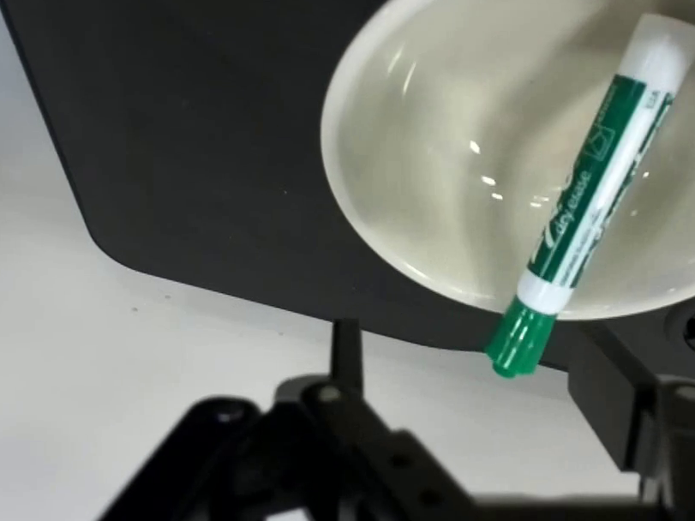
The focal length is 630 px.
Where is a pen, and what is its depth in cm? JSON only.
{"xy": [590, 187], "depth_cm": 18.1}
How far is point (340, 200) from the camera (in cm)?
19.3
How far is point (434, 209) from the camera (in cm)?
21.5
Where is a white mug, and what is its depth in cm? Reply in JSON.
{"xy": [431, 164], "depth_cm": 21.2}
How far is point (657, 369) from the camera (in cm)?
32.7
